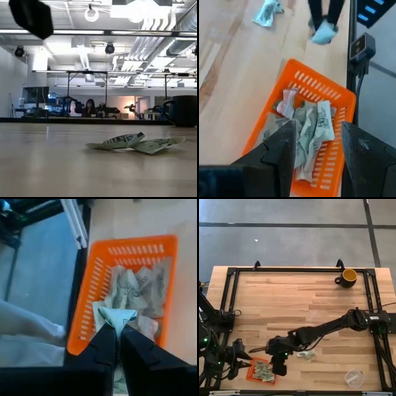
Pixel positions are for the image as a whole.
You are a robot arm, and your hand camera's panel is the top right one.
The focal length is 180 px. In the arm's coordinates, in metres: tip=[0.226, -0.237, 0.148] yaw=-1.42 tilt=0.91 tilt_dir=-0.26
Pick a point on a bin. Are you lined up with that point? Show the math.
Bin: pixel (342, 95)
Spot straight below the gripper: (260, 161)
Offset right in the picture ≈ 0.092 m
Offset up in the picture ≈ 0.088 m
Picture right, in the arm's axes = (cos(yaw), sin(yaw)) = (cos(-1.42), sin(-1.42)) = (0.150, -0.989)
Picture up, in the arm's axes = (-sin(yaw), cos(yaw)) = (0.989, 0.150)
Move = offset right × picture right + offset up × picture up = 0.092 × (0.150, -0.989) + 0.088 × (0.989, 0.150) = (0.101, -0.078) m
Target = tip + move = (0.226, -0.237) + (0.101, -0.078) = (0.327, -0.315) m
Distance to move = √(0.101² + (-0.078)²) = 0.128 m
Lined up (within 0.02 m)? 0.128 ≥ 0.02, so no
